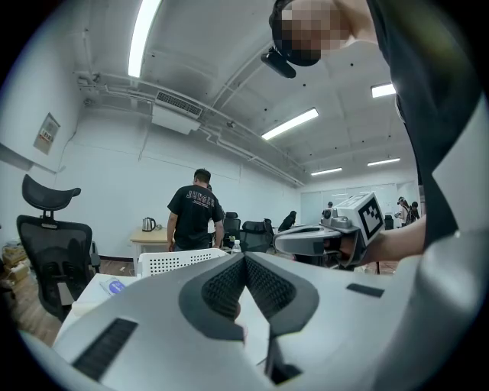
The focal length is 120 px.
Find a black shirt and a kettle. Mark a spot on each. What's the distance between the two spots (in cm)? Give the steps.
Black shirt: pixel (194, 204), depth ~ 104.7 cm
Kettle: pixel (148, 223), depth ~ 155.5 cm
Offset across the image ~ 115.8 cm
Depth offset = 155.5 - 104.7 = 50.8 cm
Total distance = sqrt(offset across the image**2 + depth offset**2) = sqrt(115.8**2 + 50.8**2) = 126.5 cm
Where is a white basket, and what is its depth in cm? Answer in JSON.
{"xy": [151, 263], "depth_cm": 35.4}
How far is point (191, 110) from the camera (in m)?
1.799
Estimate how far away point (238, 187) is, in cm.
351.9
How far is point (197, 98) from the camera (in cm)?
197.9
